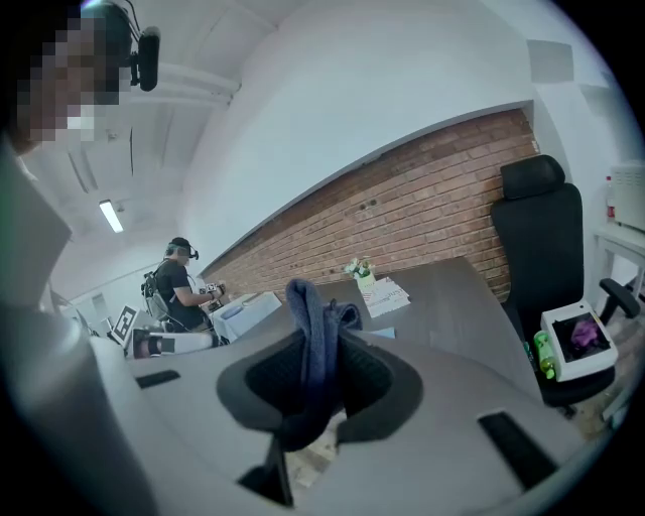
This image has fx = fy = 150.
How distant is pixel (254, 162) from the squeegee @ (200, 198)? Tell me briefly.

No squeegee in view, so I can't say.

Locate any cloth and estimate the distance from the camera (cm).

(314, 328), 9.2 centimetres

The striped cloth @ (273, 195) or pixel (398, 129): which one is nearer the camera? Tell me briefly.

I can't answer that: there isn't a striped cloth in the photo.

